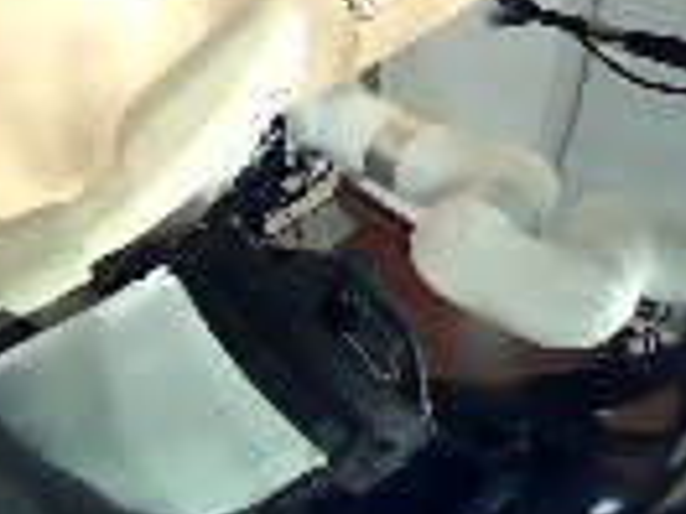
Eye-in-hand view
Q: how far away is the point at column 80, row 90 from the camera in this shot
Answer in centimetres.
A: about 26.8 centimetres
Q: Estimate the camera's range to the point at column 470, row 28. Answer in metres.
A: about 1.131 metres
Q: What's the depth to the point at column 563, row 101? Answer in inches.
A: about 44.2 inches
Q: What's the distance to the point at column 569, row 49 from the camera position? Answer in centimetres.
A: about 99.1 centimetres
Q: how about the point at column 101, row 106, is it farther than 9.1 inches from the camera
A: yes
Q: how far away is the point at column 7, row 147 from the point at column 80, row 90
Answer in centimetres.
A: about 8.1 centimetres
